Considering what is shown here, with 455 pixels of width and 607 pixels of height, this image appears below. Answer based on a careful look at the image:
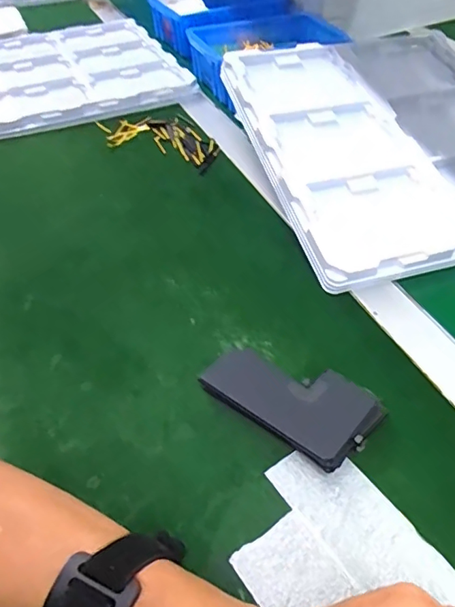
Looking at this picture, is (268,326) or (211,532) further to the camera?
(268,326)

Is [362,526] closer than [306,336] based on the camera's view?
Yes

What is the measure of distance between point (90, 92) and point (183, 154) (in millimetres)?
229

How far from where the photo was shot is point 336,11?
83.9 cm

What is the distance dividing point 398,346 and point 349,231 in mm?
117

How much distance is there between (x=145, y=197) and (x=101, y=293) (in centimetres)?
14.0

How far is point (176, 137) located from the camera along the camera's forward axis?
0.649 meters

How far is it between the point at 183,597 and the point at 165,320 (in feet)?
0.774

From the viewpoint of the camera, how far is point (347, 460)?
1.077ft

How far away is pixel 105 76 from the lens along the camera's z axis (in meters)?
0.763

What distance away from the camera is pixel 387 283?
44.8cm

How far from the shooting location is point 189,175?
1.948ft

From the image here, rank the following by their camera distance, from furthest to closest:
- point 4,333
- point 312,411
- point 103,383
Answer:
1. point 4,333
2. point 103,383
3. point 312,411

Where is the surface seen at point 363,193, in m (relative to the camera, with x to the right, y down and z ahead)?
(0.129, -0.104, 0.494)

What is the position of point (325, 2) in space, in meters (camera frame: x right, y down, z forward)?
(0.154, -0.467, 0.825)

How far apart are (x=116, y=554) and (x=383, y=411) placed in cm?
19.1

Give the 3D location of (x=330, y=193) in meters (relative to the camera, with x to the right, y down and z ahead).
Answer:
(0.097, -0.104, 0.493)

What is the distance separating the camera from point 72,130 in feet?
2.260

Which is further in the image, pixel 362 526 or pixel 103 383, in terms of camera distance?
pixel 103 383

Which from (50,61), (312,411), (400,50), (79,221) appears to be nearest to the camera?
(312,411)

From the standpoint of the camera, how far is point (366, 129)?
0.543m

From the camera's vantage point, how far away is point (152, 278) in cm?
47.9

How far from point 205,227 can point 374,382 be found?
23.3cm
